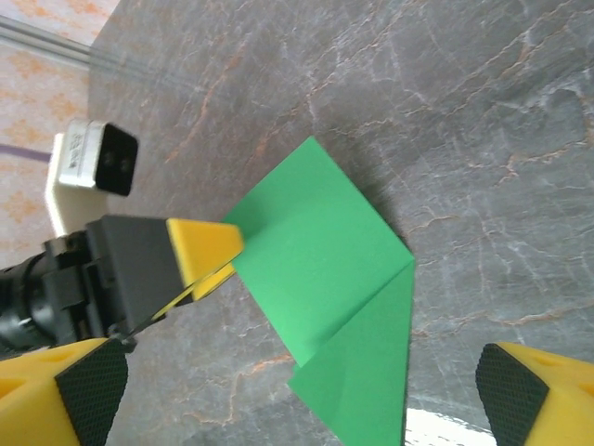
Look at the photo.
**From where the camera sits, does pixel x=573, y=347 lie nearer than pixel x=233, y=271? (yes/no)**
yes

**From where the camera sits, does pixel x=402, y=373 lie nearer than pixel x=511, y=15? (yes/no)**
no

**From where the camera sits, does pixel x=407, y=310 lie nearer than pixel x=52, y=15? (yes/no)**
yes

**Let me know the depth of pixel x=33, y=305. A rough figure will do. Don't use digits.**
twenty centimetres

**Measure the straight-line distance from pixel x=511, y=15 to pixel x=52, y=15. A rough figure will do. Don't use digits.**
eighty-one centimetres

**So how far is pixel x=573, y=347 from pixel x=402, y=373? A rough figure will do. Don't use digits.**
eight centimetres

